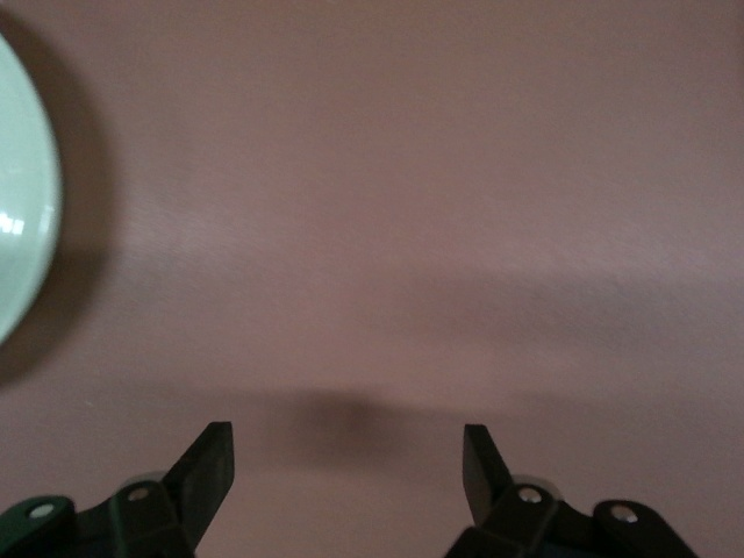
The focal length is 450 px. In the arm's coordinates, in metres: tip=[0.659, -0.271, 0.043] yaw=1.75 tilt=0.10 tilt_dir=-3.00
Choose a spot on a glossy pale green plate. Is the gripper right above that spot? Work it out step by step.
Glossy pale green plate: pixel (29, 163)
Where the gripper would land: (353, 417)
Error right in the picture ~ -0.137 m
Error up in the picture ~ 0.117 m
Picture right, in the arm's axes = (cos(yaw), sin(yaw)) = (cos(1.75), sin(1.75)) = (-0.178, 0.984)
Picture up, in the arm's axes = (-sin(yaw), cos(yaw)) = (-0.984, -0.178)
Move = error right * picture right + error up * picture up = -0.137 * (-0.178, 0.984) + 0.117 * (-0.984, -0.178) = (-0.091, -0.156) m
Target = tip + move = (0.659, -0.271) + (-0.091, -0.156) = (0.568, -0.427) m
Length of the move = sqrt((-0.091)**2 + (-0.156)**2) = 0.181 m
Lined up (within 0.02 m)? 0.181 >= 0.02, so no
